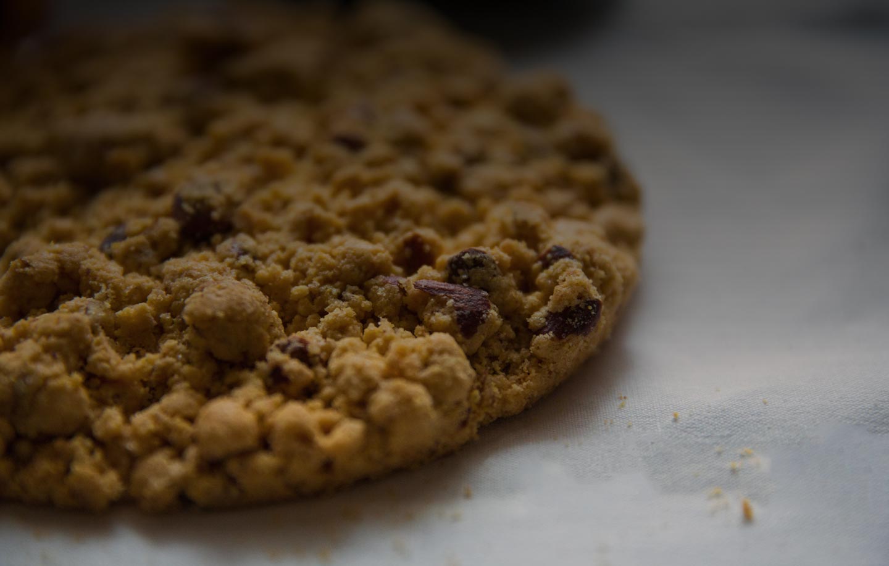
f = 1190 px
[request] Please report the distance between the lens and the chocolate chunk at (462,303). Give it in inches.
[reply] The depth is 6.9 in.
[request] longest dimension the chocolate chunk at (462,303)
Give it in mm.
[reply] About 11 mm.
